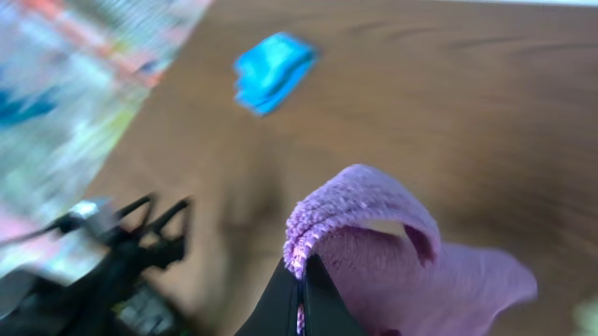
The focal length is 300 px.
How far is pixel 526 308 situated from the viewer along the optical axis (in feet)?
1.124

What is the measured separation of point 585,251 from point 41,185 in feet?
4.288

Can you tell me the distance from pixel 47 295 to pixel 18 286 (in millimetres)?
26

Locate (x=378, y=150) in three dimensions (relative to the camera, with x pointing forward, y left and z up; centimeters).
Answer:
(49.0, -13.4, 2.6)

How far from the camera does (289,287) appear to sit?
2.79 inches

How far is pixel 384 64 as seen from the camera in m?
0.544

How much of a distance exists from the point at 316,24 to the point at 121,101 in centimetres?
75.4

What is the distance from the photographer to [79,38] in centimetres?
90.6

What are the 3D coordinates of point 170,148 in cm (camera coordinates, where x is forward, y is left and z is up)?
(73.1, 30.4, 4.3)

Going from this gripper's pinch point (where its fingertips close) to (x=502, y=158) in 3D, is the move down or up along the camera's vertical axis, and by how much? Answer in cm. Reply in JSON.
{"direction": "up", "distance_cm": 4.6}

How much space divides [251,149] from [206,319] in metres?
0.320

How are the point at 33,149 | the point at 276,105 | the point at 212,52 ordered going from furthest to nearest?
the point at 33,149 > the point at 212,52 > the point at 276,105

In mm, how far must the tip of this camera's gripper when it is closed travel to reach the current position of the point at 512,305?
379

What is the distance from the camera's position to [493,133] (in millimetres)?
424

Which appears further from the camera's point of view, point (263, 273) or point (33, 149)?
point (33, 149)

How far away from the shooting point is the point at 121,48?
98.3 cm

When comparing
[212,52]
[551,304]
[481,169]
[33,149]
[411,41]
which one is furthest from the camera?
[33,149]

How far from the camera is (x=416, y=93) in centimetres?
49.6

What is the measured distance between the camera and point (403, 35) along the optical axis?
547 mm

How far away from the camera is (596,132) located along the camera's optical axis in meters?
0.372

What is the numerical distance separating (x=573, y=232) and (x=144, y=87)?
117.9 cm

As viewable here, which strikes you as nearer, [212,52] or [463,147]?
[463,147]

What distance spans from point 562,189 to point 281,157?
16.16 inches

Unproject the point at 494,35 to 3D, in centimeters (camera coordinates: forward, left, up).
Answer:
(47.2, -31.3, 20.8)

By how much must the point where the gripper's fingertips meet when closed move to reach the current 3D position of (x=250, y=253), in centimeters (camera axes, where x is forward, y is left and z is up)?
(43.3, 7.9, -11.7)

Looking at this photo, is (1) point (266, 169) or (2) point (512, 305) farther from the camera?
(1) point (266, 169)

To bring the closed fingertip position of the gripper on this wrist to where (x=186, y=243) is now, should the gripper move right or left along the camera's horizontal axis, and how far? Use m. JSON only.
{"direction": "left", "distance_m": 0.149}
